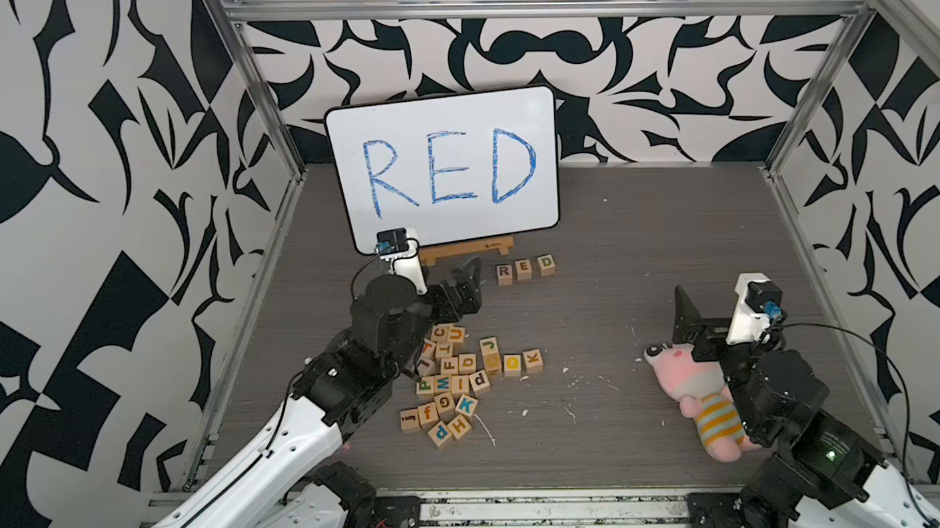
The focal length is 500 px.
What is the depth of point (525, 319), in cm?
97.7
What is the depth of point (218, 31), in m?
0.96
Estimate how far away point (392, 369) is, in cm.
59.2
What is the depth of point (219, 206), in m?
0.96
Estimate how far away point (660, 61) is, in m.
1.07
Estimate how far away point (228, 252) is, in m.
1.01
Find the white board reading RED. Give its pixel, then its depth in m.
(432, 172), 0.953 m
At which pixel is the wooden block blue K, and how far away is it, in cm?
(466, 405), 84.2 cm
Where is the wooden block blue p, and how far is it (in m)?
(440, 432), 0.818 m
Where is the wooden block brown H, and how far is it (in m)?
(458, 426), 0.819 m
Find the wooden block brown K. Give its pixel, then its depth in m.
(533, 361), 0.891 m
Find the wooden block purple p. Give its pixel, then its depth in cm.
(479, 383), 86.6 cm
